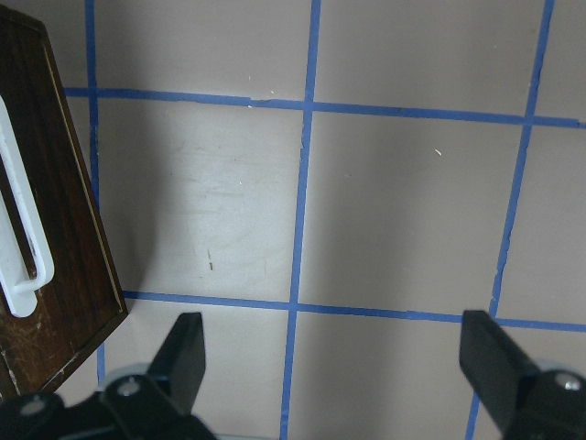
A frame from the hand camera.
(1) camera to the white handle distance pls
Answer in a sentence.
Solution: The white handle sits about 13.3 inches away.
(2) Tell me whether the white handle is left or right of the end effector. Answer in a sentence.
Solution: I'd say left.
